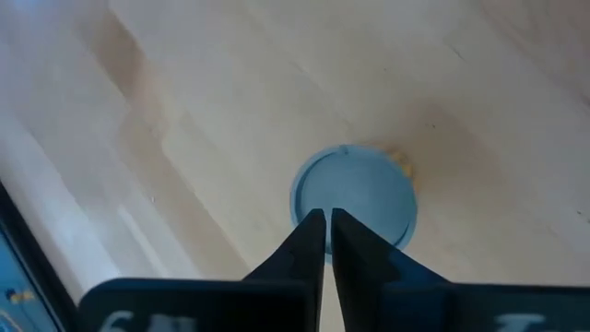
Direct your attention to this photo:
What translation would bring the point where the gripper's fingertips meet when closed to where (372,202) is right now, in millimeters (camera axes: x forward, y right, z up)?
(31, 25, 3)

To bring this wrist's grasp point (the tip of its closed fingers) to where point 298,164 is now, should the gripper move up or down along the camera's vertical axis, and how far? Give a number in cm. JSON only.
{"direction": "up", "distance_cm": 2.2}

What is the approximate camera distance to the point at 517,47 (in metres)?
0.163

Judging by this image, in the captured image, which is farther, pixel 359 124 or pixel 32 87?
pixel 32 87

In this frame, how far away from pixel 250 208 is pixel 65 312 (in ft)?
0.955

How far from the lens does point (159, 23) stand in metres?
0.259

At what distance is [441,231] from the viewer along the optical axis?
189mm

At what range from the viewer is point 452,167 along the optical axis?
18.3 centimetres

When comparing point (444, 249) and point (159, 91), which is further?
point (159, 91)

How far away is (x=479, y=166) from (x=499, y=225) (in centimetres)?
3.7

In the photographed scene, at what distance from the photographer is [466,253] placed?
18.5 cm

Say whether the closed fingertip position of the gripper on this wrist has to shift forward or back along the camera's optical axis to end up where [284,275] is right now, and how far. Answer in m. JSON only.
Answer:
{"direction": "back", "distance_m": 0.050}

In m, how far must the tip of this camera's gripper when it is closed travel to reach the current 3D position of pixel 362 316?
0.044

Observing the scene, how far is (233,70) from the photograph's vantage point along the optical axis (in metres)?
0.235

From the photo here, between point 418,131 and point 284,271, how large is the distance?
15.6 cm

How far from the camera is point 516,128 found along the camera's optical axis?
168 mm

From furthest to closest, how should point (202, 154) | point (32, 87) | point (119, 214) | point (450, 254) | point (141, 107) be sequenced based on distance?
point (32, 87)
point (119, 214)
point (141, 107)
point (202, 154)
point (450, 254)

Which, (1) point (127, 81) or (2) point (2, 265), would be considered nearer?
(1) point (127, 81)

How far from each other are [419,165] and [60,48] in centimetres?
37.6

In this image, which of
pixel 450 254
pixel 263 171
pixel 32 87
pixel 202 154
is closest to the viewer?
pixel 450 254

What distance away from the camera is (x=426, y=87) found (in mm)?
184

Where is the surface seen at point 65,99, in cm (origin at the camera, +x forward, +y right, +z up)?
(32.1, -25.2, 7.6)

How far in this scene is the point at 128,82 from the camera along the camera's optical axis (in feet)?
0.924

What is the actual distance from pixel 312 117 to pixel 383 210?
0.098 m

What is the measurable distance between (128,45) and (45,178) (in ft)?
0.668

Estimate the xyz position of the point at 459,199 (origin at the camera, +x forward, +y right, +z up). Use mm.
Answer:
(183, 100, -19)

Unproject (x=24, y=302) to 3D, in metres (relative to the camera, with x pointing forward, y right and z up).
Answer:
(0.356, -0.329, -0.161)
